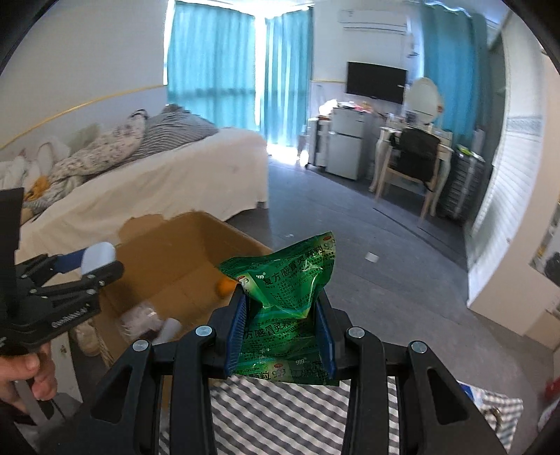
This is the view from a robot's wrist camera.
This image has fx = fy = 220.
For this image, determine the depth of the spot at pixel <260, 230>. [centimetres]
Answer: That's 148.9 cm.
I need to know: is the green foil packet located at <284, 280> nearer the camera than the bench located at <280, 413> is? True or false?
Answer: true
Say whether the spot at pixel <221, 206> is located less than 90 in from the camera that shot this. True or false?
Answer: true
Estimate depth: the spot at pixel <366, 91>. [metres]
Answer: It's 1.947 m away.
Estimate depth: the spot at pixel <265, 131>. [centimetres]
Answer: Looks like 327.4 cm.
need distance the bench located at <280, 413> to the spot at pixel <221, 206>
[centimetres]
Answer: About 123.0 cm.
